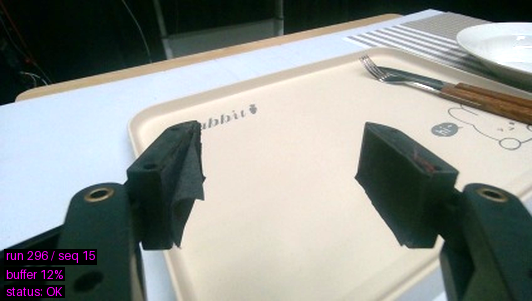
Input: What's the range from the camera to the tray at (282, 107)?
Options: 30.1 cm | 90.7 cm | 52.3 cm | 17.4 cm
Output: 30.1 cm
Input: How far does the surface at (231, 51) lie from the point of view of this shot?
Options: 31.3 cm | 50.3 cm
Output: 50.3 cm
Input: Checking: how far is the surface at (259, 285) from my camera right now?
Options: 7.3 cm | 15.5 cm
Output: 15.5 cm
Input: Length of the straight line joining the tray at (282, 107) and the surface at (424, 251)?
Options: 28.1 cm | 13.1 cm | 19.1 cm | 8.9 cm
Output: 19.1 cm
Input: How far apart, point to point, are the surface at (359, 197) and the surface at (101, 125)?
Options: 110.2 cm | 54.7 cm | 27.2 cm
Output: 27.2 cm
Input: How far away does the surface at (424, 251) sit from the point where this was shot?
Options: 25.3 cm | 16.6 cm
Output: 16.6 cm
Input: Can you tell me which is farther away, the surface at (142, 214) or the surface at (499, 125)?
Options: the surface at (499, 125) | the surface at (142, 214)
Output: the surface at (499, 125)
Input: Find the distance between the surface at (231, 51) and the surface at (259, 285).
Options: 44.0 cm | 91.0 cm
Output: 44.0 cm
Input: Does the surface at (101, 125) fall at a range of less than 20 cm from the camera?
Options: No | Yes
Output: No
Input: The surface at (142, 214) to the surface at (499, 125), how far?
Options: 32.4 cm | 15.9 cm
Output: 32.4 cm
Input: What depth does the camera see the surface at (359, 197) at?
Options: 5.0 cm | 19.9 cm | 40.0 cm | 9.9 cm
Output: 19.9 cm
